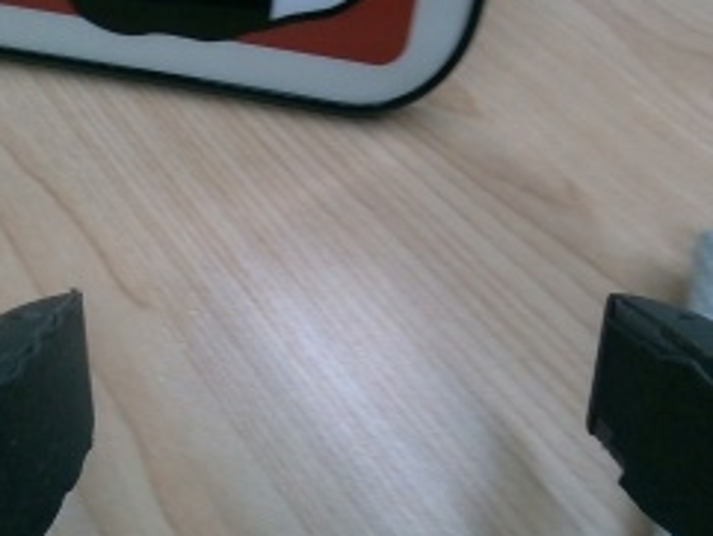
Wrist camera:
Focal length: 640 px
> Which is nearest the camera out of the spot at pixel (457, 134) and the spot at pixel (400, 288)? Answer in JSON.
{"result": "spot at pixel (400, 288)"}
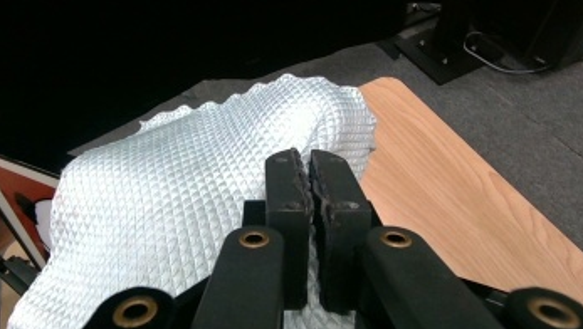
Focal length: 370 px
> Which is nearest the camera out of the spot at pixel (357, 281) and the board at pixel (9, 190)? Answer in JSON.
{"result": "spot at pixel (357, 281)"}
